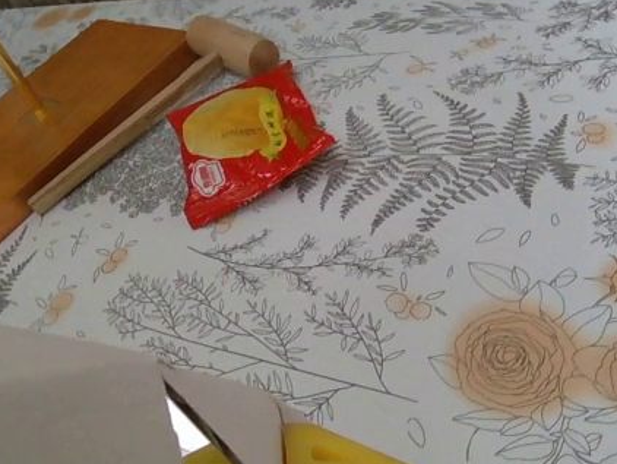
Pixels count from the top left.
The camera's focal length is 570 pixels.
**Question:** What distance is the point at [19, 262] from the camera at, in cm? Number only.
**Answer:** 31.5

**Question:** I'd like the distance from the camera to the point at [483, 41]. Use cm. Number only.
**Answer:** 33.6

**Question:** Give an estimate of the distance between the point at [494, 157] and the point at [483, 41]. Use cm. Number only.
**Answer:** 9.7

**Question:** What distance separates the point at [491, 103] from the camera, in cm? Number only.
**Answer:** 30.0

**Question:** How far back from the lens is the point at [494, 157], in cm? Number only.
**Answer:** 27.5

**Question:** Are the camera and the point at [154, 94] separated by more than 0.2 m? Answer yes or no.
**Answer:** Yes

